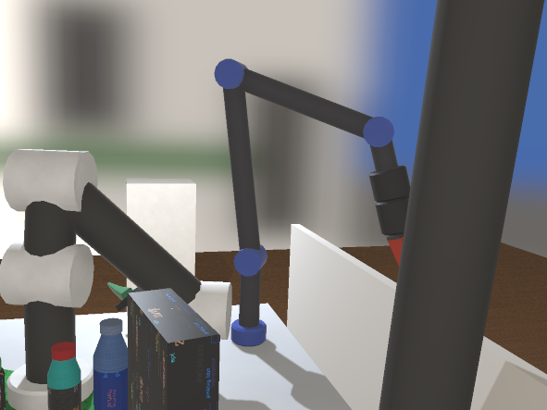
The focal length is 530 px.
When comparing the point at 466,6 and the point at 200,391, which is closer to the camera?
the point at 466,6

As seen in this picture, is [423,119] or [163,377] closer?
[423,119]

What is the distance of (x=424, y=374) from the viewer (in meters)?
0.320

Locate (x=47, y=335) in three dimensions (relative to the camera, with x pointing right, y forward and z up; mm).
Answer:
(-331, 778, -191)

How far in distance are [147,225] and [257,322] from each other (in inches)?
77.95

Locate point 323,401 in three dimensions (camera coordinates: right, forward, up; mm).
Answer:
(79, 843, -311)

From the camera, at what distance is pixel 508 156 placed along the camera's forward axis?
295mm

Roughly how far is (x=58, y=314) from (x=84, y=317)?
1.268 feet

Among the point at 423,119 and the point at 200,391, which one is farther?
the point at 200,391

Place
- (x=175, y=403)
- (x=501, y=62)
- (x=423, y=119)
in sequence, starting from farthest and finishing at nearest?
(x=175, y=403) → (x=423, y=119) → (x=501, y=62)

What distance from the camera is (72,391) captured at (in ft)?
2.321

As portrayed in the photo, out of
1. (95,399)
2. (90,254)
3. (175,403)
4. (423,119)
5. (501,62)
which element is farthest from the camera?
(90,254)

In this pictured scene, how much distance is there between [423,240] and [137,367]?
460 mm

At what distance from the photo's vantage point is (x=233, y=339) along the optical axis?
1042mm

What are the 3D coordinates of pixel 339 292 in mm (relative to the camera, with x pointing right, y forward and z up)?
(124, 1003, -166)

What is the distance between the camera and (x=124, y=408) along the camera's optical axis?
0.732 m

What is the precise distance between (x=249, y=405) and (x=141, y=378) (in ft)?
0.803

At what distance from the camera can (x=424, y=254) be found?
1.021 ft

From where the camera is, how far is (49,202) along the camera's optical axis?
76.3 cm

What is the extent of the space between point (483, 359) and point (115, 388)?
0.472 metres

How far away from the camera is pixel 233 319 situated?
1.169 metres

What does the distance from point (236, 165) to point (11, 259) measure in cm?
41.5

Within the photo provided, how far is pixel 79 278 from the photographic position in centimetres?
78.5
